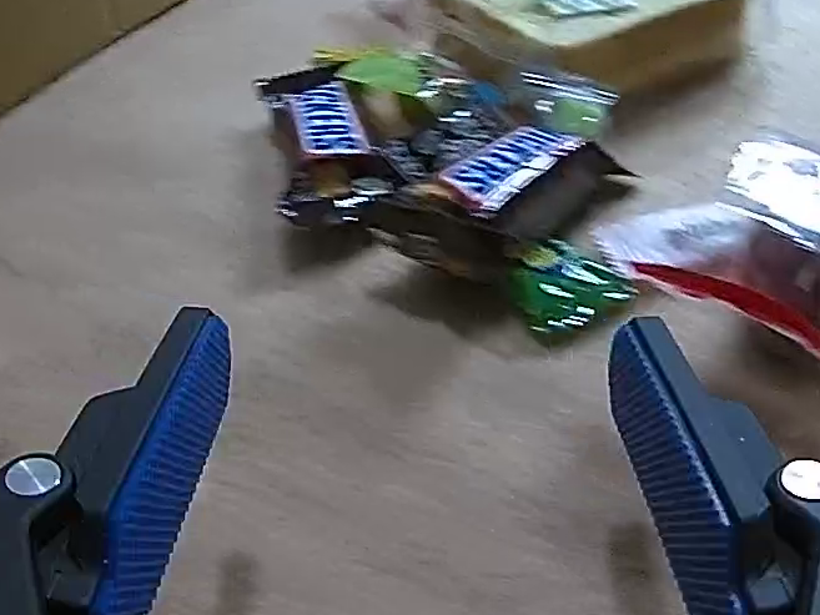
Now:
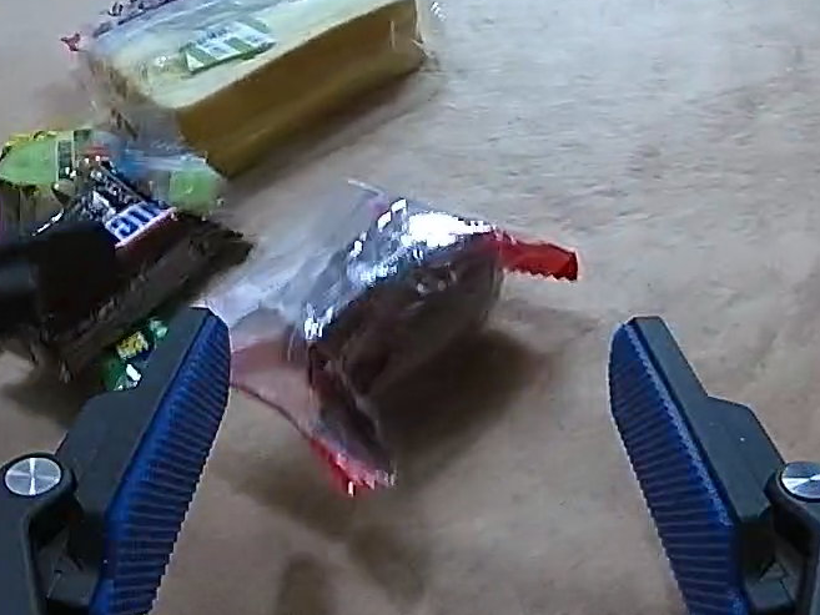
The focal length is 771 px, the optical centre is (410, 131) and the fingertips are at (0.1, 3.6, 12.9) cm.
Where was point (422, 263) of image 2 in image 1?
out of view
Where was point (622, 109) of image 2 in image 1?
out of view
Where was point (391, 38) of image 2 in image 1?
[727, 25]
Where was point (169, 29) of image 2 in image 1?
out of view
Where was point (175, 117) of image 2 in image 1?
[554, 54]
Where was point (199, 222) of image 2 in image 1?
[597, 153]
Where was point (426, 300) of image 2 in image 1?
out of view
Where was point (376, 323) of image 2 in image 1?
out of view
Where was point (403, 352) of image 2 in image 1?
out of view
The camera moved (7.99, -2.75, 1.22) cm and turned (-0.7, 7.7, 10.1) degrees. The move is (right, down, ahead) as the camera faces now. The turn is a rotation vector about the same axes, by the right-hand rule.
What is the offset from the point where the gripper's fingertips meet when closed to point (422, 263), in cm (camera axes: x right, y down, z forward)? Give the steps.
Match in image 1: out of view, so can't triangulate
Depth ≈ 14.9 cm
Right of the camera = (x - centre x) · depth / focal length = (422 - 410) · 14.9 / 771 = 0.2 cm
Down from the camera = (y - centre y) · depth / focal length = (263 - 131) · 14.9 / 771 = 2.6 cm
From the fingertips = (right, down, depth) - fingertips = (0.2, 2.6, 14.9) - (0.1, 3.6, 12.9) = (0.1, -1.0, 2.0) cm
Between the fingers? no
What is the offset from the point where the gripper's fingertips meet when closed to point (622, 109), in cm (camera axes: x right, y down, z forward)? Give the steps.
Match in image 1: out of view, so can't triangulate
Depth ≈ 23.9 cm
Right of the camera ≈ 6.8 cm
Down from the camera ≈ -0.7 cm
From the fingertips = (right, down, depth) - fingertips = (6.8, -0.7, 23.9) - (0.1, 3.6, 12.9) = (6.7, -4.3, 11.0) cm
Between the fingers? no
